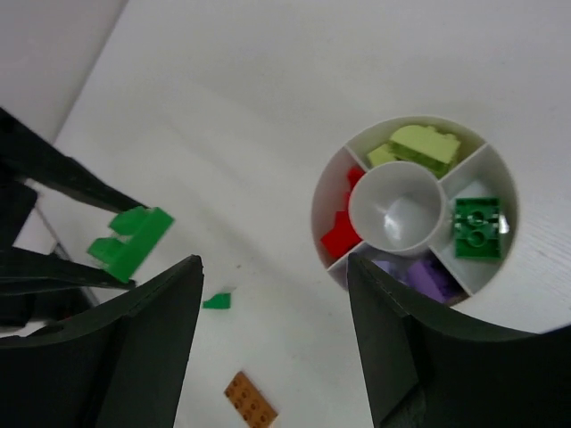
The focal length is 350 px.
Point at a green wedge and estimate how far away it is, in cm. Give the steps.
Location: (219, 301)
Endpoints: (206, 300), (230, 300)
Span in pixels = 230 - 206 = 24 px
Actual span: about 3.0 cm
Distance = focal length * actual span / span in pixels = 350 * 3.0 / 24 = 43.8 cm
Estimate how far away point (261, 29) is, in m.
0.479
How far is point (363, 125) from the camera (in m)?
0.384
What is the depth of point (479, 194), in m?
0.266
